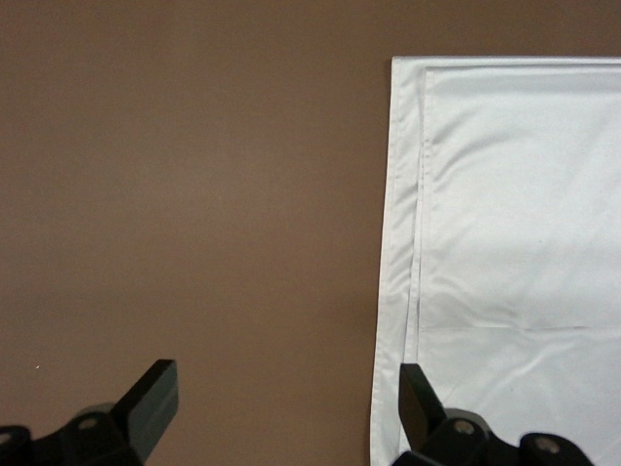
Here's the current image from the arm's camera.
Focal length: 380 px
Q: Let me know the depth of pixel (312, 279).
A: 0.541 m.
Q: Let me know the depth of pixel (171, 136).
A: 0.544 m.
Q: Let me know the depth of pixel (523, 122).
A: 0.507 m.
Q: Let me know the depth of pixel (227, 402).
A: 0.558 m.
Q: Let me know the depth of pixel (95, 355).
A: 0.569 m.
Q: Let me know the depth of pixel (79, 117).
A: 0.552 m.
